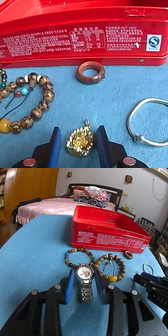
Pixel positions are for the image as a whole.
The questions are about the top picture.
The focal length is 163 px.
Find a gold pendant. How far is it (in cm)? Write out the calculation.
Location: (80, 142)
Opposite edges: (70, 133), (92, 144)
Span in the image = √((92 − 70)² + (144 − 133)²) = 25 px
Real span ≈ 1.9 cm
Distance from the camera = focal length × real span / span in the image = 163 × 1.9 / 25 = 12.4 cm
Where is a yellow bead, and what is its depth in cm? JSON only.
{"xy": [3, 126], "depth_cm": 13.6}
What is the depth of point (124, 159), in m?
0.074
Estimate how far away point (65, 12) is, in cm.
13.6
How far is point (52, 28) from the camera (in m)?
0.150
